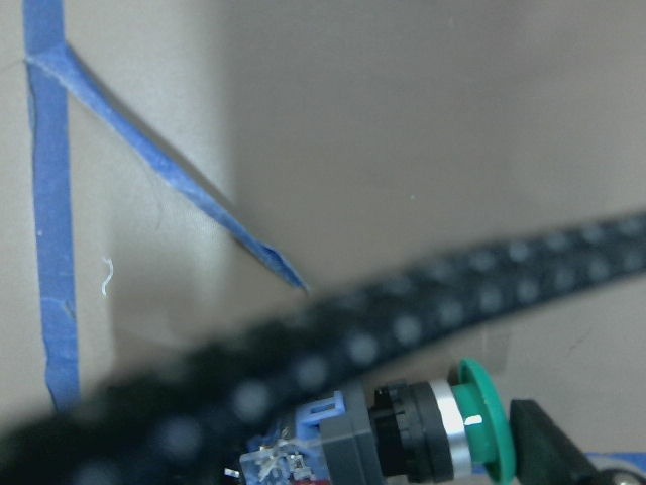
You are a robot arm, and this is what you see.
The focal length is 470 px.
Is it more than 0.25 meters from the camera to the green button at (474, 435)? No.
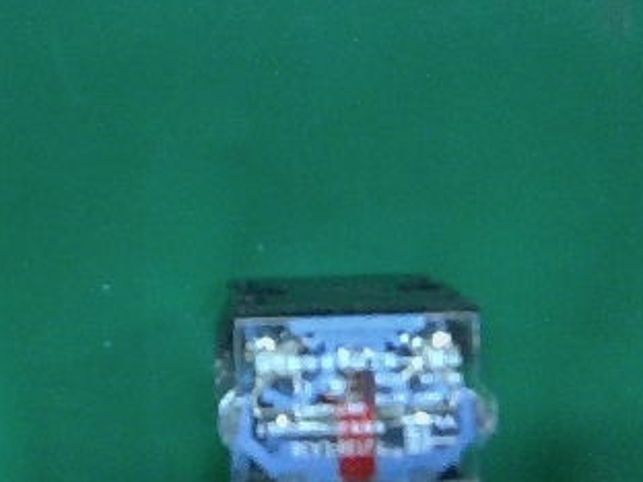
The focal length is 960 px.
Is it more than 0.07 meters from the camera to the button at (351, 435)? Yes.
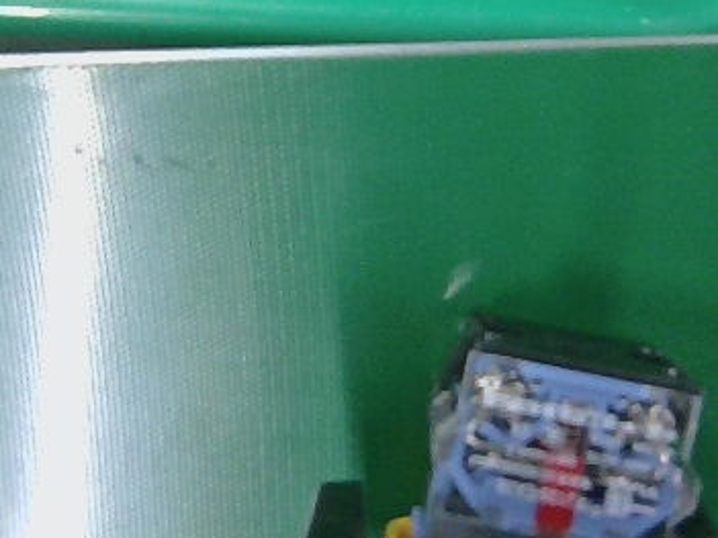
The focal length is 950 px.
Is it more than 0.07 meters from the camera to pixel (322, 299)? Yes.
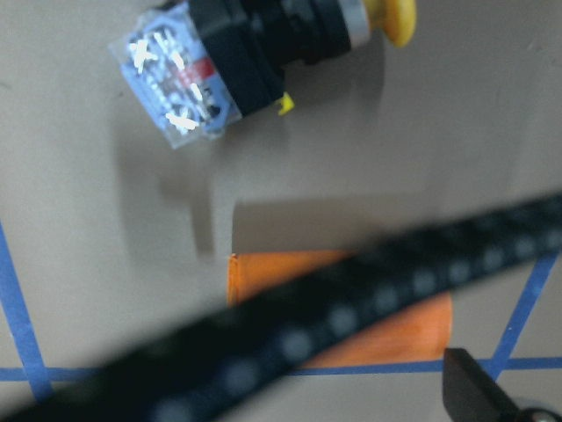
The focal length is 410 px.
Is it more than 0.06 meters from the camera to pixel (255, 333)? Yes.
